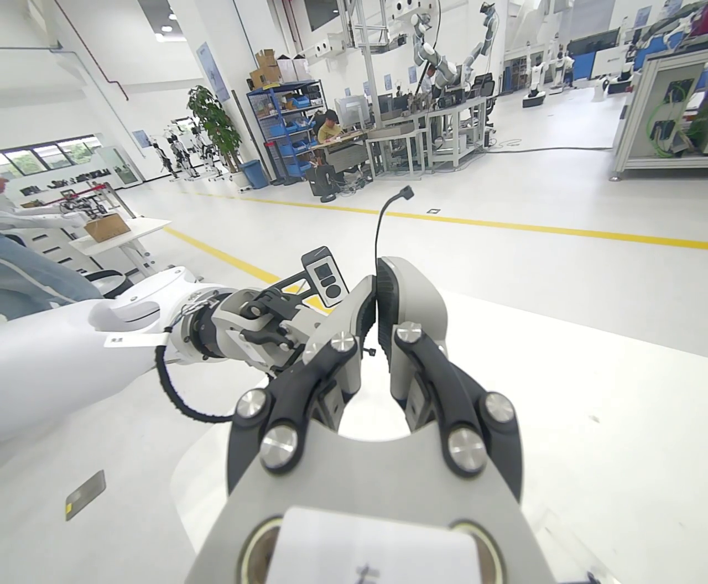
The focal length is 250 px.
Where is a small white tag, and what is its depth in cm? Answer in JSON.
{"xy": [321, 546], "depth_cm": 4.4}
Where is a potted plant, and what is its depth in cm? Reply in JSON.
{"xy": [205, 106], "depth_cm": 451.0}
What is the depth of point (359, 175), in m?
4.072
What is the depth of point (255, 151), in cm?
497.6
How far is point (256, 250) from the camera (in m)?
2.732
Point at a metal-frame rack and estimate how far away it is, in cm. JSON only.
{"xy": [286, 128], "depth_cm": 460.7}
